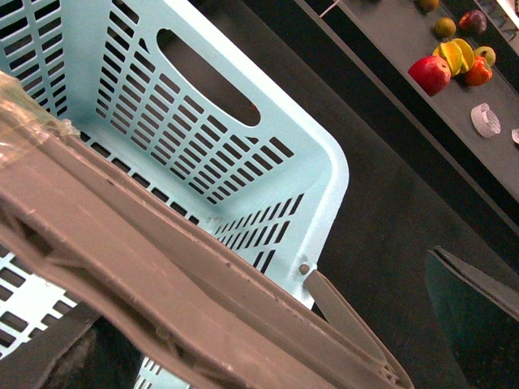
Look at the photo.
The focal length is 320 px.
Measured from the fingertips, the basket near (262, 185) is 241 millimetres away.
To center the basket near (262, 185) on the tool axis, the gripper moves 6 millimetres left and 89 millimetres down.
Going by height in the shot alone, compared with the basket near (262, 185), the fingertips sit lower.
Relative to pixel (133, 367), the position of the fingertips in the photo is higher.
